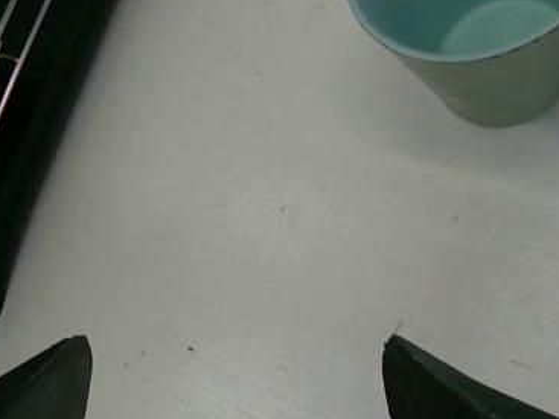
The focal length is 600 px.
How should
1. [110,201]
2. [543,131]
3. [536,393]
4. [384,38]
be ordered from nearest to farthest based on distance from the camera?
[384,38] → [536,393] → [543,131] → [110,201]

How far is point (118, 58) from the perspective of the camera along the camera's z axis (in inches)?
18.52

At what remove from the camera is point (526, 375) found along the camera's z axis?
291 mm

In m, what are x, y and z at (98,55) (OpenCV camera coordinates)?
(-0.145, -0.122, 0.481)

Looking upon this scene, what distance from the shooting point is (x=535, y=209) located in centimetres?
31.1

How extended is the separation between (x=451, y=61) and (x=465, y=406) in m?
0.168

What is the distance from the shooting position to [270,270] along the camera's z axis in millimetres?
365

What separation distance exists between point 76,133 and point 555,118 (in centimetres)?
33.5

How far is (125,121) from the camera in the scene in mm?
449

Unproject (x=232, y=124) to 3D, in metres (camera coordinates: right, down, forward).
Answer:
(-0.032, -0.056, 0.406)

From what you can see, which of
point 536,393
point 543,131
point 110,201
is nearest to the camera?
point 536,393

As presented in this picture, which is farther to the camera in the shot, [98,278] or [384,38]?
[98,278]

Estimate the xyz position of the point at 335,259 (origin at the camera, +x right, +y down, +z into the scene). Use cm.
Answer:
(3.2, 3.0, 34.9)

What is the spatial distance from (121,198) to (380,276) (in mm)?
201

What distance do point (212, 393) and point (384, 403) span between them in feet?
0.350

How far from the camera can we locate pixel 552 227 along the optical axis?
1.003 feet

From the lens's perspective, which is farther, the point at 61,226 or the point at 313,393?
the point at 61,226

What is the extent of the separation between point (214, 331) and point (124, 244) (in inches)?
3.91

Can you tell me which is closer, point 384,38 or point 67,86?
point 384,38

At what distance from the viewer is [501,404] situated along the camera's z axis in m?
0.098

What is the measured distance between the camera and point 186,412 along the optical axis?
0.363 meters

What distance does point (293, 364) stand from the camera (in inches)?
13.48

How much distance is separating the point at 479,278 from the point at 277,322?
0.115 meters
